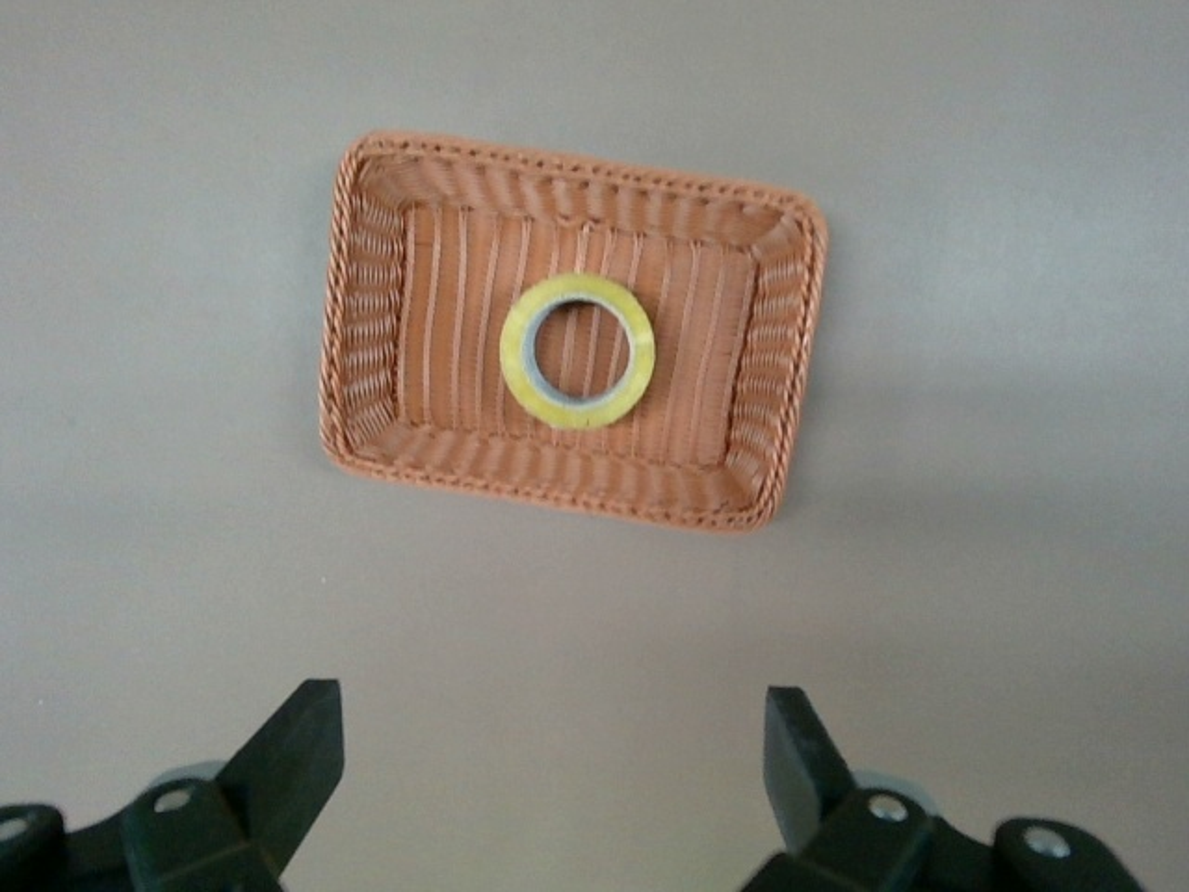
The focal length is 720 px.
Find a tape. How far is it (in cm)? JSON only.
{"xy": [563, 409], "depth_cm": 53.2}
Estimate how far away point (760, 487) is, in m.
0.530
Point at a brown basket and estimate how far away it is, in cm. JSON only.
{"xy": [452, 223], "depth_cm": 55.7}
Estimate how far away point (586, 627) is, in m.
0.612
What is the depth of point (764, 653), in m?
0.610
